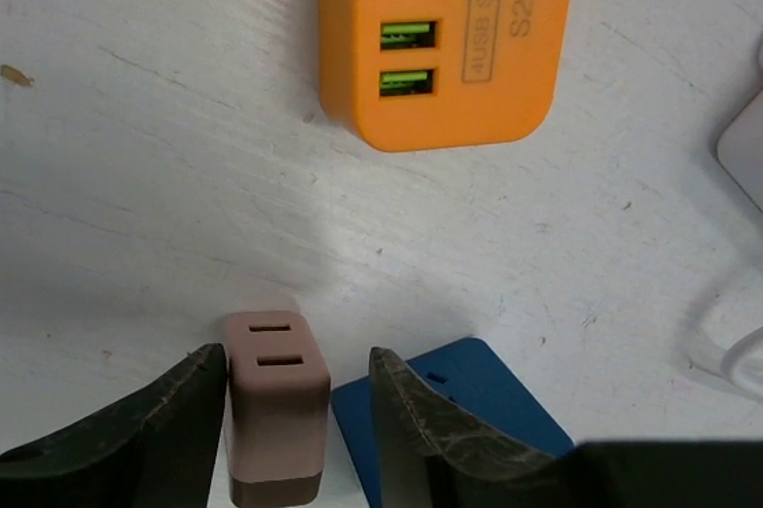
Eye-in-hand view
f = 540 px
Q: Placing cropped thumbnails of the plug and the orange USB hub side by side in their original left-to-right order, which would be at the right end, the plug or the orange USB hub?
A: the orange USB hub
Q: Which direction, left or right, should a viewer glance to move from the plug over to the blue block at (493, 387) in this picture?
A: right
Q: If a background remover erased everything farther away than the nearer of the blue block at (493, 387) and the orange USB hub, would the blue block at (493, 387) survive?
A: no
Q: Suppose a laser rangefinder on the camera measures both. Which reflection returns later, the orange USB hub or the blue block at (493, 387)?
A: the blue block
